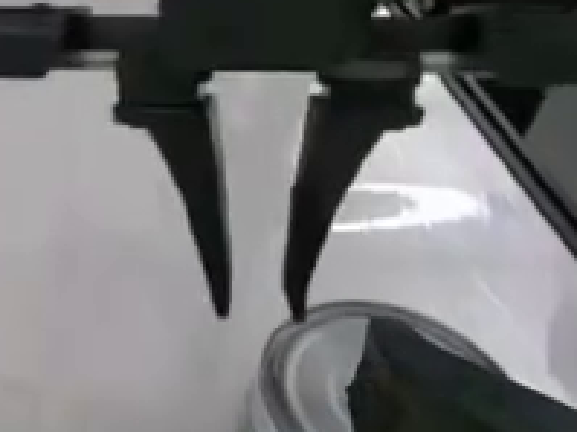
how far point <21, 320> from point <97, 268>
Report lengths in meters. approximately 0.044 meters
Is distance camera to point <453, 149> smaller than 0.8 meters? yes
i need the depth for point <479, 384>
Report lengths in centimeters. approximately 9.4 centimeters
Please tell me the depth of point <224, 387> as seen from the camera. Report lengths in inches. approximately 13.5 inches
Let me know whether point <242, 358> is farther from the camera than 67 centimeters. no
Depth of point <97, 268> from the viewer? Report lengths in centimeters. approximately 37.3 centimeters
